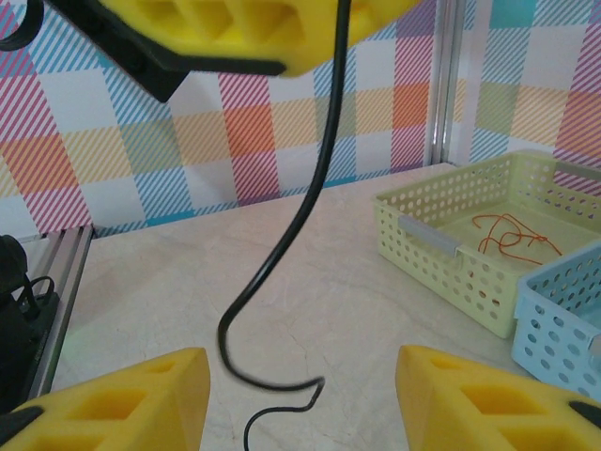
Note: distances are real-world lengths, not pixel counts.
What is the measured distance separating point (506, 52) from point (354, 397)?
0.638m

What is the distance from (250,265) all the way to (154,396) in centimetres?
43.0

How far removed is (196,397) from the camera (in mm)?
84

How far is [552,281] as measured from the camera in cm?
30.9

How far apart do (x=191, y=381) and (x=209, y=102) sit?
0.617 metres

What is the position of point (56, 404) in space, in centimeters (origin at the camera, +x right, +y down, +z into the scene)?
(-4.2, 3.1, 6.4)

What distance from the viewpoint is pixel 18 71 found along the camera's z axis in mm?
523

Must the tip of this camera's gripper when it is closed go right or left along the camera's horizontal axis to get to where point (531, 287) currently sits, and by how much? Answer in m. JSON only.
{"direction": "right", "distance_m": 0.189}

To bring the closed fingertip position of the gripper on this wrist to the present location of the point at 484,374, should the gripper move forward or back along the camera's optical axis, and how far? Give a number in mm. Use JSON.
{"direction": "back", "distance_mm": 20}

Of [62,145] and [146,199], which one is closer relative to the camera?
[62,145]

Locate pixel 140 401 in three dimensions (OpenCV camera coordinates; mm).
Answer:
(-28, 31, 66)

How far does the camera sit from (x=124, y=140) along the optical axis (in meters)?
0.610

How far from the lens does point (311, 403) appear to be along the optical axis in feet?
0.999

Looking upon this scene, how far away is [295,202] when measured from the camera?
66.7 cm

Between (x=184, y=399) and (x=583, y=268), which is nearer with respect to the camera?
(x=184, y=399)

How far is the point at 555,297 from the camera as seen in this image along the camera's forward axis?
321 millimetres

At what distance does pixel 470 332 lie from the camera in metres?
0.359

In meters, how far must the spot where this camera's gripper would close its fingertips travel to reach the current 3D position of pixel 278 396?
0.246

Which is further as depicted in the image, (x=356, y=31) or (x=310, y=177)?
(x=310, y=177)

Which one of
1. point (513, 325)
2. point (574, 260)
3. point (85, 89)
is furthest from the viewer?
point (85, 89)

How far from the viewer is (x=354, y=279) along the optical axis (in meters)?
0.450

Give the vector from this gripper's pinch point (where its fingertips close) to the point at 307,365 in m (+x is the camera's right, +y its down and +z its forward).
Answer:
(0.009, 0.093, 0.247)

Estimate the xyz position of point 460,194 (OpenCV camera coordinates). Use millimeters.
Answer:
(240, -46, 536)

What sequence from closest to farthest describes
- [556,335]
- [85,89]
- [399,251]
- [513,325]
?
[556,335], [513,325], [399,251], [85,89]

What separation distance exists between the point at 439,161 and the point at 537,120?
23.5 cm

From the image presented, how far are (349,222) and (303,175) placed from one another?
0.209 metres

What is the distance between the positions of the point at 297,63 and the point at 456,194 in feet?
1.702
